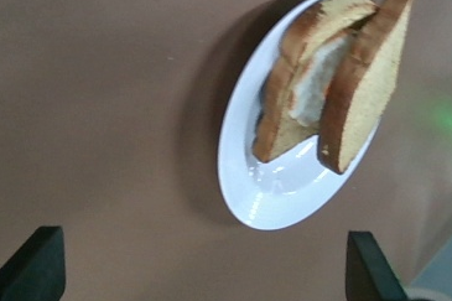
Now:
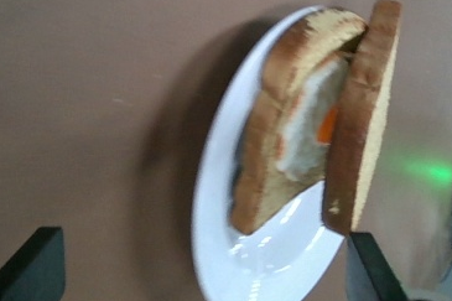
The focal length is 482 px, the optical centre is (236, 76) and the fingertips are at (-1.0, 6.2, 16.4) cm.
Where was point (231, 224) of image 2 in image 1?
[253, 153]
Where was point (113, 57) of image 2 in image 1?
[167, 28]
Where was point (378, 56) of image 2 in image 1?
[375, 37]
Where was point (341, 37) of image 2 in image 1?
[351, 18]
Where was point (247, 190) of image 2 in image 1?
[266, 129]
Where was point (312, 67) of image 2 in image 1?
[322, 41]
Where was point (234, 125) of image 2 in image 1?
[257, 81]
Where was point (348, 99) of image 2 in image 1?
[342, 71]
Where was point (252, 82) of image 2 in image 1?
[272, 50]
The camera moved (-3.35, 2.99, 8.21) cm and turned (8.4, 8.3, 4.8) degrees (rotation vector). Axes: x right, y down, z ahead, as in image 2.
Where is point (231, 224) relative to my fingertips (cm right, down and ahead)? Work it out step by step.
In image 1: (253, 153)
Lens distortion: small
Corrected for the turn = (253, 153) rotated by (-8.4, -8.3, -4.8) degrees = (192, 230)
Parallax in x = 192 - 231 = -39 px
Pixels from centre = 192 - 236 = -44 px
Depth = (focal length * move right - pixels from centre * move ahead) / parallax = (482 * (-3.35) - (-44) * 8.21) / (-39) = (-1614.7 - (-361.24)) / (-39) = -1253.46 / (-39) = 32.1 cm
Right of the camera = (x - centre x) * depth / focal length = (231 - 236) * 32.1 / 482 = -0.3 cm
Down from the camera = (y - centre y) * depth / focal length = (224 - 76) * 32.1 / 482 = 9.9 cm
From the fingertips = (right, down, depth) - fingertips = (-0.3, 9.9, 32.1) - (-1.0, 6.2, 16.4) = (0.7, 3.7, 15.7) cm
Would closing now pinch that exact spot? no
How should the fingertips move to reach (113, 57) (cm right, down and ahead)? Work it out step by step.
In image 1: (167, 28)
Lens distortion: small
Corrected for the turn = (167, 28) rotated by (-8.4, -8.3, -4.8) degrees = (93, 108)
Parallax in y = 108 - 57 = 51 px
Pixels from centre = 108 - 76 = 32 px
Depth = (focal length * move down - pixels from centre * move ahead) / parallax = (482 * 2.99 - 32 * 8.21) / 51 = (1441.18 - 262.72) / 51 = 1178.46 / 51 = 23.1 cm
Right of the camera = (x - centre x) * depth / focal length = (113 - 236) * 23.1 / 482 = -5.9 cm
Down from the camera = (y - centre y) * depth / focal length = (57 - 76) * 23.1 / 482 = -0.9 cm
From the fingertips = (right, down, depth) - fingertips = (-5.9, -0.9, 23.1) - (-1.0, 6.2, 16.4) = (-4.9, -7.1, 6.7) cm
Would closing now pinch that exact spot? no
